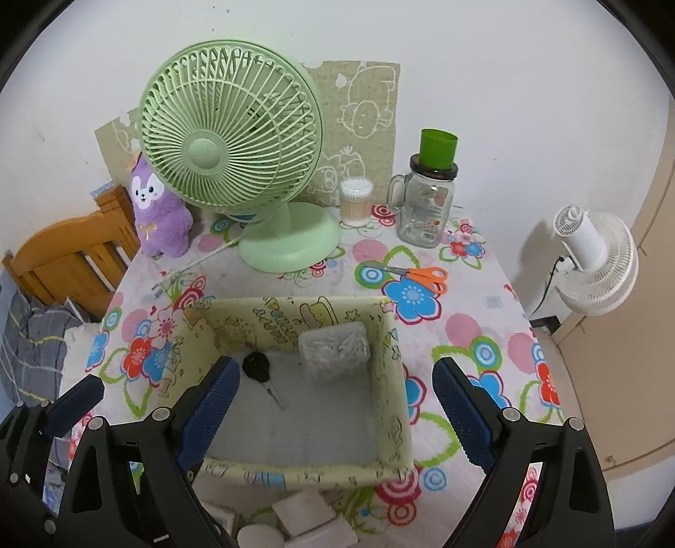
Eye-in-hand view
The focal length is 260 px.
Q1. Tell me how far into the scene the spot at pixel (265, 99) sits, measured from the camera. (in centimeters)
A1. It's 16.7 cm away.

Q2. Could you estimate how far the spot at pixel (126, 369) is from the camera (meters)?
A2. Maybe 0.276 m.

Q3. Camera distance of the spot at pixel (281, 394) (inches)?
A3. About 10.2 in from the camera.

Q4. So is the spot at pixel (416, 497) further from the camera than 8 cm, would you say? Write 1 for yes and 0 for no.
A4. 1

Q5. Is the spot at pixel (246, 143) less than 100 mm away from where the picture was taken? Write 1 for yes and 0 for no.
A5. 0

